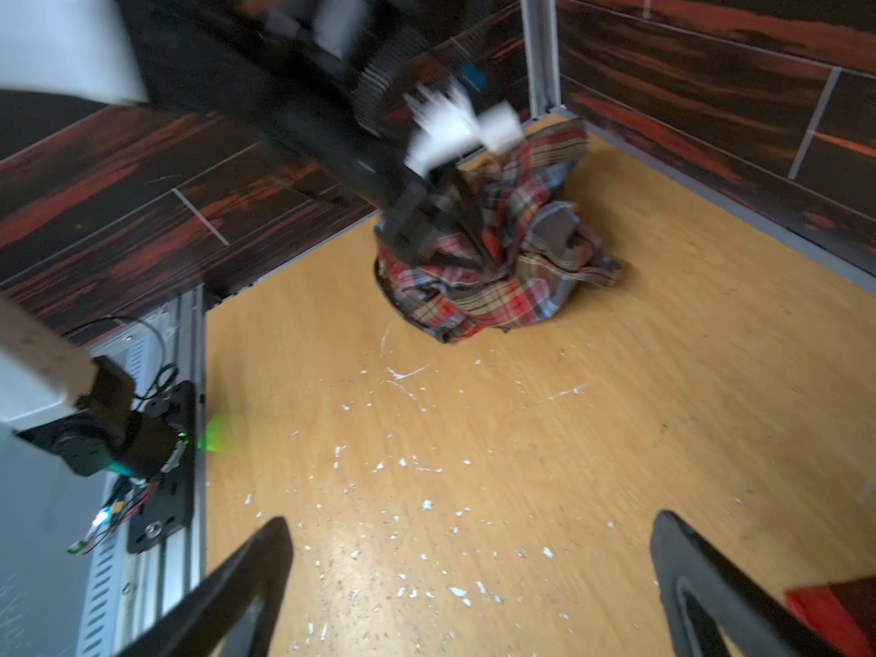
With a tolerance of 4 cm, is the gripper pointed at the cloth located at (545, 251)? No
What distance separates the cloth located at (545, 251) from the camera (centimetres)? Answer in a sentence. The estimated depth of the cloth located at (545, 251) from the camera is 38.4 cm.
